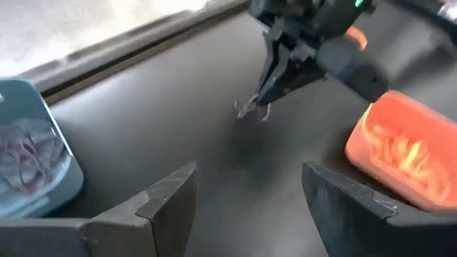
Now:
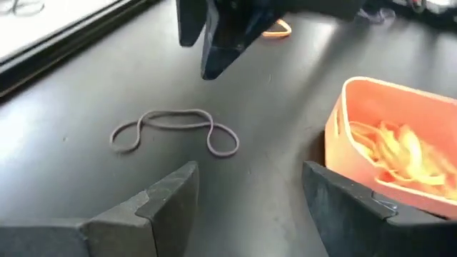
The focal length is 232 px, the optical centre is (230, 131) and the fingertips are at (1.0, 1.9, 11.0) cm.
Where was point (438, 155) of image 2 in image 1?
[440, 168]
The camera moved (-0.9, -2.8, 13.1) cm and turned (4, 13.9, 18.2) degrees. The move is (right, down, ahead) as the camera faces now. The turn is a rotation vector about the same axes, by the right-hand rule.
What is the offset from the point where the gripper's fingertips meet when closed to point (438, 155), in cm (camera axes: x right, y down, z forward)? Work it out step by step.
In image 1: (440, 168)
Lens distortion: small
Corrected for the turn = (440, 168) rotated by (-4, -13.9, -18.2) degrees = (359, 128)
Shift in x = 359 - 438 = -79 px
Pixels from centre = 359 - 230 = 129 px
Depth = (focal length × move right - pixels from centre × move ahead) / shift = (232 × (-0.9) - 129 × 13.1) / (-79) = (-208.8 - 1689.9) / (-79) = -1898.7 / (-79) = 24.0 cm
Right of the camera ≈ 21.9 cm
Down from the camera ≈ 2.5 cm
Offset = (right, down, depth) - fingertips = (21.9, 2.5, 24.0) - (1.0, 1.9, 11.0) = (20.9, 0.6, 13.0) cm
Between the fingers? no
